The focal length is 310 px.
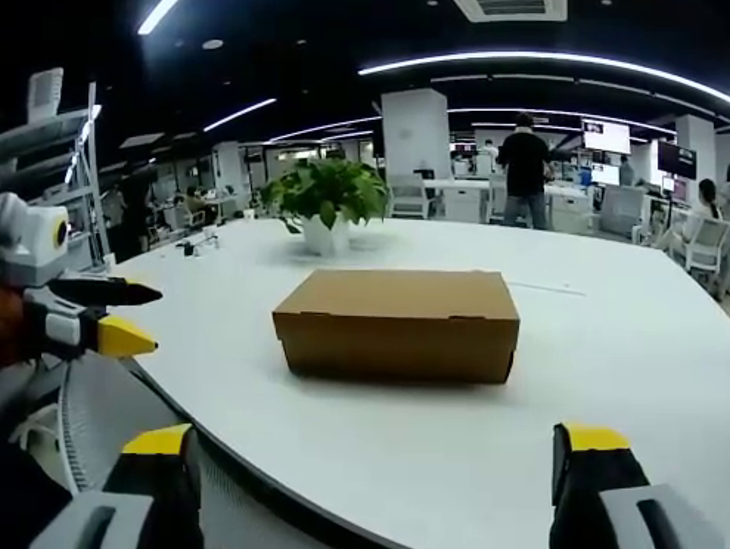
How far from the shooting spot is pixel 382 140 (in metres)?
5.679

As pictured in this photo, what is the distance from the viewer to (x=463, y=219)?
3293mm

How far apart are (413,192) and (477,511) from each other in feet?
11.939

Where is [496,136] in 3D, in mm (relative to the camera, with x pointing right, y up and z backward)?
(2625, 2841, -5476)

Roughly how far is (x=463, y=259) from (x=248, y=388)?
24.70 inches

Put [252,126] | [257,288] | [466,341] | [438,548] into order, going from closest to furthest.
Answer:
1. [438,548]
2. [466,341]
3. [257,288]
4. [252,126]

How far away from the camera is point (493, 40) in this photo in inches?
116.45

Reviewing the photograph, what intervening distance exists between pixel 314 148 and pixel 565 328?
240.22 inches

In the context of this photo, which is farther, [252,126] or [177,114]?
[252,126]

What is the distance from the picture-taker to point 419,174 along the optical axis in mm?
3624

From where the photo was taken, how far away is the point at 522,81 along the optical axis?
14.059 ft

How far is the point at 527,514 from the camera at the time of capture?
0.173 metres

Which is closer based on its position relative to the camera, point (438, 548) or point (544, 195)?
point (438, 548)

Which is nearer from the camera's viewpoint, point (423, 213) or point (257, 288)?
point (257, 288)

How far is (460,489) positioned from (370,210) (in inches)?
31.19

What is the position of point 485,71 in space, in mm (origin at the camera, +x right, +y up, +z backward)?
(2016, 3507, -4197)

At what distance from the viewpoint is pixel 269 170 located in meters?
5.708

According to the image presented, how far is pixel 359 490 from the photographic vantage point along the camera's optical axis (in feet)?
0.743

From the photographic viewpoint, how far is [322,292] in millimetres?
426

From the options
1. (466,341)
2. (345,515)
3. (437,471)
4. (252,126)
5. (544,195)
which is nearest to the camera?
(345,515)

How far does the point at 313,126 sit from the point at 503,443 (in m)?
6.307

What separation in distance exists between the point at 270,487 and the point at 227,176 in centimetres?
649.4

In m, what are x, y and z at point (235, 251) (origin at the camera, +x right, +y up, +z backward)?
(-0.507, 0.094, -1.142)
